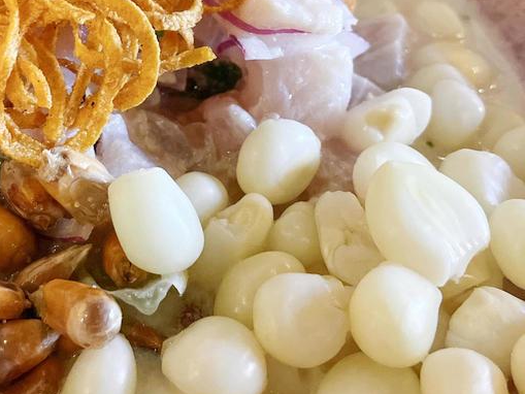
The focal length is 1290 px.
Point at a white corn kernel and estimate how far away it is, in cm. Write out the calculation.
Location: (425, 221)
Opposite edges: (372, 177), (471, 258)
Span in the image = √((471 - 372)² + (258 - 177)²) = 128 px
Actual span ≈ 1.9 cm
Distance = focal length · actual span / span in the image = 1290 · 1.9 / 128 = 19.1 cm
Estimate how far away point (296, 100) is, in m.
0.230
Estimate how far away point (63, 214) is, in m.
0.210
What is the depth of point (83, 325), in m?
0.191
